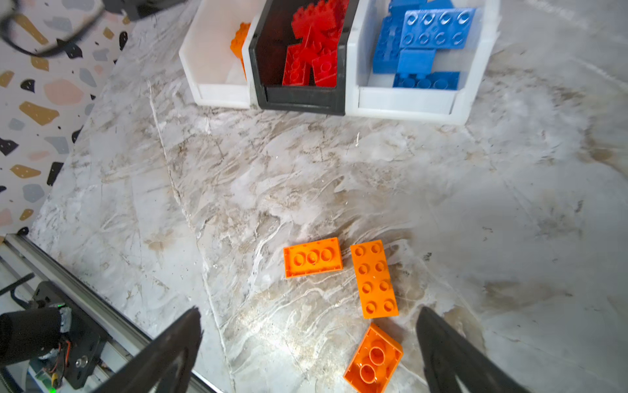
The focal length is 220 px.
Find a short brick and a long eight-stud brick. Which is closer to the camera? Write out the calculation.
Short brick: pixel (313, 257), depth ≈ 24.3 cm
Long eight-stud brick: pixel (374, 279), depth ≈ 20.9 cm
Compare the depths: 20.9 < 24.3
Answer: long eight-stud brick
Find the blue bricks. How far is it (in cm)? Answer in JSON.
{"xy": [428, 34], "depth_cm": 23.0}
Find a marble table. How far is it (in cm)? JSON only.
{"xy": [306, 170], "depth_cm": 28.5}
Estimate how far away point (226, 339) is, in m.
0.26
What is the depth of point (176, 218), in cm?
33.5
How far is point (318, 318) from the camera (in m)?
0.23
